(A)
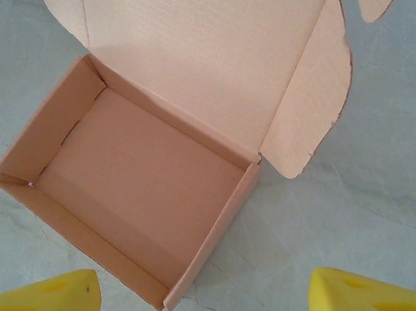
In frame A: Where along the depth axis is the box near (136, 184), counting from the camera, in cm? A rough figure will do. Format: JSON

{"result_cm": 24}

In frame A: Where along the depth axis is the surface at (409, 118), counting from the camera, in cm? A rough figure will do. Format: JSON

{"result_cm": 23}

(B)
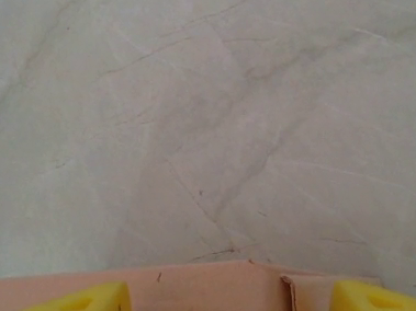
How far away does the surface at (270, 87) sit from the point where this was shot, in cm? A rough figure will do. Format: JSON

{"result_cm": 20}

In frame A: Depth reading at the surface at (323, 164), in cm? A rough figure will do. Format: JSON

{"result_cm": 23}

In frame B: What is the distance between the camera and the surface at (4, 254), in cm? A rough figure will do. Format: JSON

{"result_cm": 29}

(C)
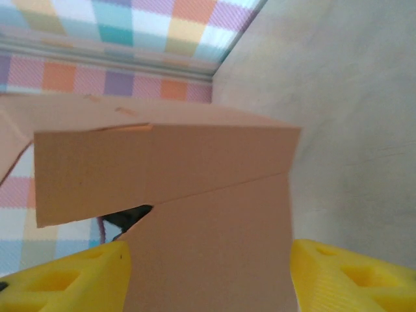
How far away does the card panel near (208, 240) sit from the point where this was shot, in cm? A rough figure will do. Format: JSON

{"result_cm": 16}

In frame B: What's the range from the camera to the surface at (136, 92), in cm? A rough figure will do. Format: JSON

{"result_cm": 24}

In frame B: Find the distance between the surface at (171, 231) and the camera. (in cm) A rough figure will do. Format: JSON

{"result_cm": 22}

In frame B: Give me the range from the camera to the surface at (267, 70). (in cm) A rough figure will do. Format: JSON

{"result_cm": 20}

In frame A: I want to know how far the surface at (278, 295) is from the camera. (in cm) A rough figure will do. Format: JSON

{"result_cm": 21}

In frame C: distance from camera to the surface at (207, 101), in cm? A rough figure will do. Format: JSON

{"result_cm": 88}

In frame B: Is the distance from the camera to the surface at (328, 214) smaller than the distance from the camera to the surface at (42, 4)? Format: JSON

{"result": true}

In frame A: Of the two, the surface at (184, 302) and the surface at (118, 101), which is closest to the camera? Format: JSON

{"result": "surface at (184, 302)"}

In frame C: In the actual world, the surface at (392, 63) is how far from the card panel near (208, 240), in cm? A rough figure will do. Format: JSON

{"result_cm": 22}

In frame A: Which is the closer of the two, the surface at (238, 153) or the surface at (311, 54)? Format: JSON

{"result": "surface at (311, 54)"}

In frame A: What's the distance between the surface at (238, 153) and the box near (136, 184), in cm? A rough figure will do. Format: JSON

{"result_cm": 8}

